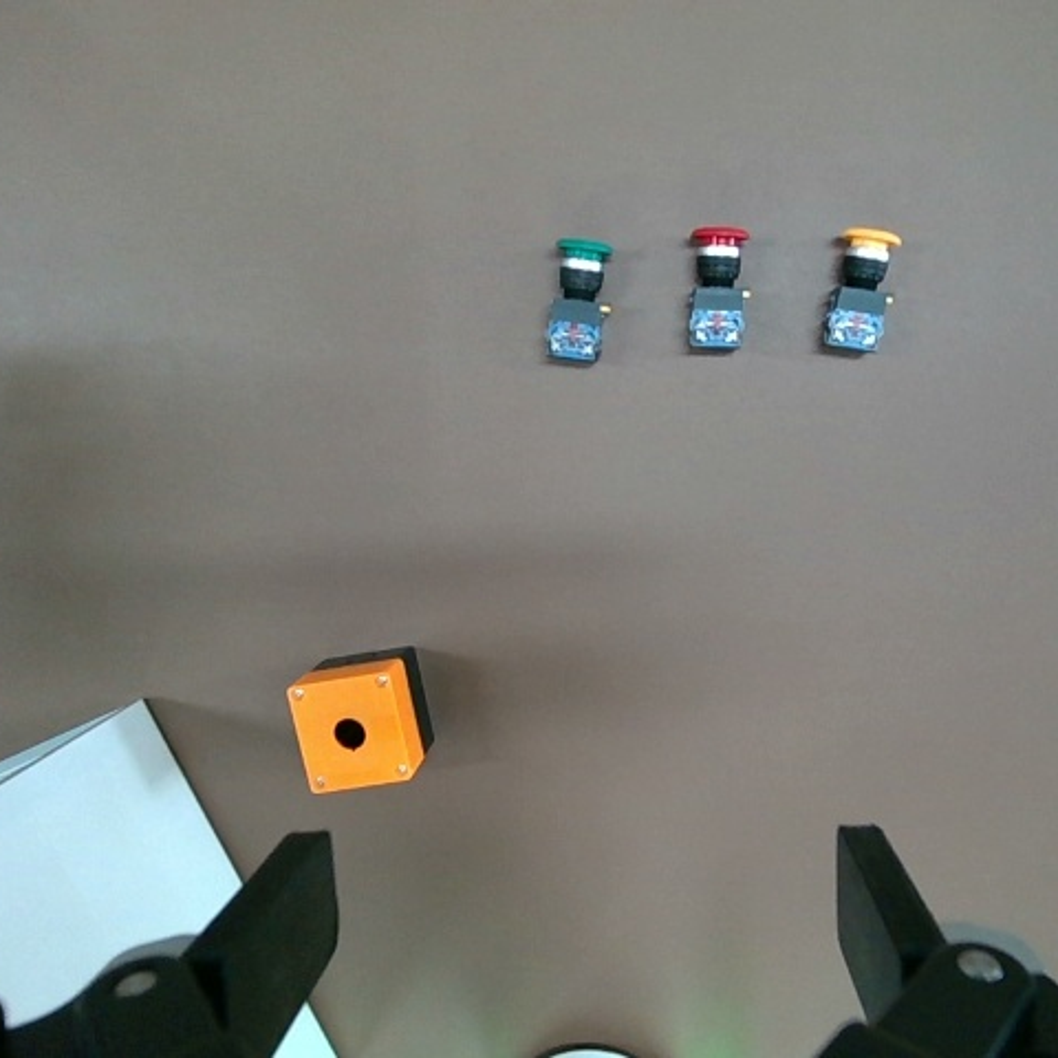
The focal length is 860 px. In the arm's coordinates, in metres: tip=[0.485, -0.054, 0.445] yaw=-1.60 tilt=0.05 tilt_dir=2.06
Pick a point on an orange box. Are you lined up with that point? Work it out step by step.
Orange box: at (360, 706)
Spot straight below the gripper: (648, 526)
Error right in the image ≈ -0.192 m
Error up in the image ≈ -0.113 m
Image right, in the arm's axes = (cos(yaw), sin(yaw)) = (cos(-1.60), sin(-1.60)) = (-0.029, -1.000)
Image up, in the arm's axes = (-sin(yaw), cos(yaw)) = (1.000, -0.029)
Move = error right · image right + error up · image up = -0.192 · (-0.029, -1.000) + (-0.113) · (1.000, -0.029) = (-0.107, 0.195) m
Target = tip + move = (0.485, -0.054) + (-0.107, 0.195) = (0.378, 0.141) m
Distance to move = √((-0.107)² + 0.195²) = 0.222 m
Lined up (within 0.02 m)? 0.222 ≥ 0.02, so no
